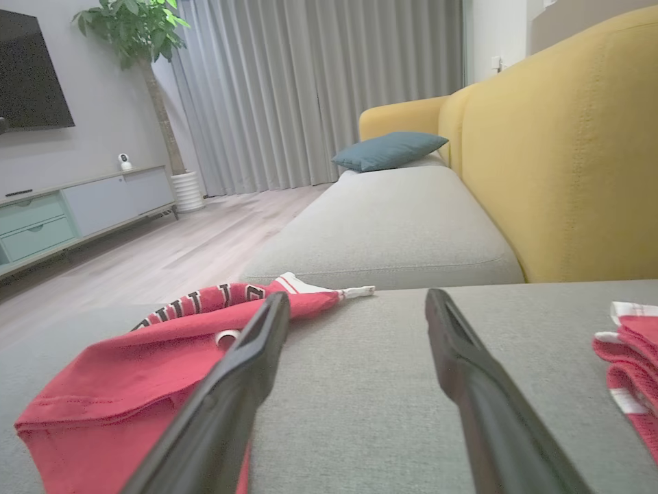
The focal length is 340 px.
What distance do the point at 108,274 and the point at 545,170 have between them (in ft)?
7.213

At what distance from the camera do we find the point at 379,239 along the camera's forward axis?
2.194ft

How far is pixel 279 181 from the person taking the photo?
3.993m

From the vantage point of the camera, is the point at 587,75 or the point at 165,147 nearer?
the point at 587,75

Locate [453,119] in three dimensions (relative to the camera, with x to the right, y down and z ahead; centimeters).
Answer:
(57.8, -58.9, 157.2)

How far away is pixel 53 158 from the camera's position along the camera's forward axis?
2525mm

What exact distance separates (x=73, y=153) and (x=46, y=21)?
92.7 cm

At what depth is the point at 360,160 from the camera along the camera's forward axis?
164.8cm

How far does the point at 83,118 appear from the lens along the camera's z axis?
2.784 meters

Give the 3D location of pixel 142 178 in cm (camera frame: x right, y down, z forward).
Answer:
(-147.1, -53.6, 281.7)

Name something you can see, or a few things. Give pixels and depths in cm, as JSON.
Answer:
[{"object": "low cabinet", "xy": [31, 219], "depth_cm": 199.5}, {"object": "plant", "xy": [133, 28], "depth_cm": 297.6}]

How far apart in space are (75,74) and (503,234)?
3.358 m

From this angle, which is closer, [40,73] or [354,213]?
[354,213]

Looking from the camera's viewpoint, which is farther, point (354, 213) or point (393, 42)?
point (393, 42)

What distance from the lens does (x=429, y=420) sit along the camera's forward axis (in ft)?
0.711

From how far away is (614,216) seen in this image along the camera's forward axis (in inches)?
16.89

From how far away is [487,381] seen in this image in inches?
2.71

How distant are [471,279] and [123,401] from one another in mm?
506
